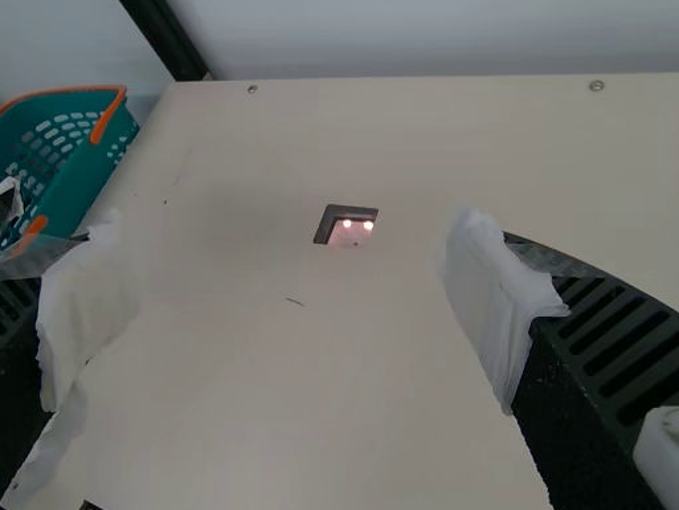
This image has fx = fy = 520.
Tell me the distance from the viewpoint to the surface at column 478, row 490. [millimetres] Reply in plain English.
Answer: The surface at column 478, row 490 sits 395 mm from the camera.
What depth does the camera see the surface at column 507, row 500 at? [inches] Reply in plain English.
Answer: Seen from the camera, the surface at column 507, row 500 lies at a depth of 15.2 in.
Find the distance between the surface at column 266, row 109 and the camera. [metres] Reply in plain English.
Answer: The surface at column 266, row 109 is at a depth of 0.697 m.
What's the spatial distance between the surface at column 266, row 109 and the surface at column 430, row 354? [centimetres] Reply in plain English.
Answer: The distance from the surface at column 266, row 109 to the surface at column 430, row 354 is 41.2 cm.
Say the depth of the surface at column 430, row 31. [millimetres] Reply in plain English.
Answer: In this image, the depth of the surface at column 430, row 31 is roughly 633 mm.
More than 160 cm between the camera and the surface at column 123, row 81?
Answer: No
